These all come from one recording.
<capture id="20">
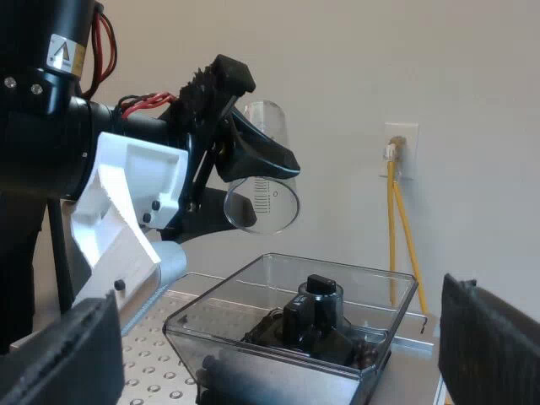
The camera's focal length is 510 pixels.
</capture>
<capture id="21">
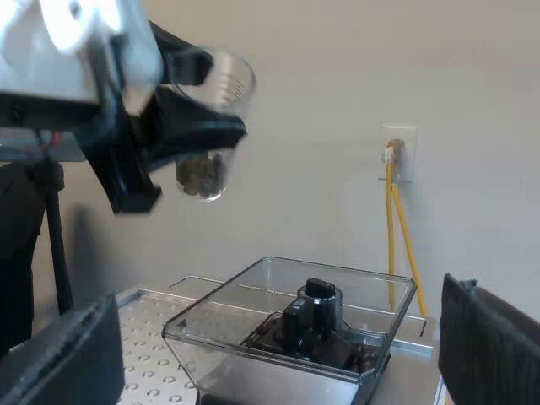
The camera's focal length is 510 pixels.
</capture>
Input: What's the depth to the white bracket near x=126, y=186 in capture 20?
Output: 0.295 metres
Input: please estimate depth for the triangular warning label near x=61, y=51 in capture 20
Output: 0.272 metres
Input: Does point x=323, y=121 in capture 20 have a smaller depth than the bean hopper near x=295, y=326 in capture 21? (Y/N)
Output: N
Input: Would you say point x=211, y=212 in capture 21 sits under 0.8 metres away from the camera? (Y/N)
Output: N
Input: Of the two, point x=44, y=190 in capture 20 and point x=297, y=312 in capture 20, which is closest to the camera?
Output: point x=44, y=190 in capture 20
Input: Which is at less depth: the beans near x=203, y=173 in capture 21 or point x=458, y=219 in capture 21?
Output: the beans near x=203, y=173 in capture 21
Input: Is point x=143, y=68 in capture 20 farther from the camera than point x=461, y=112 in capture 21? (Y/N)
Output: Y
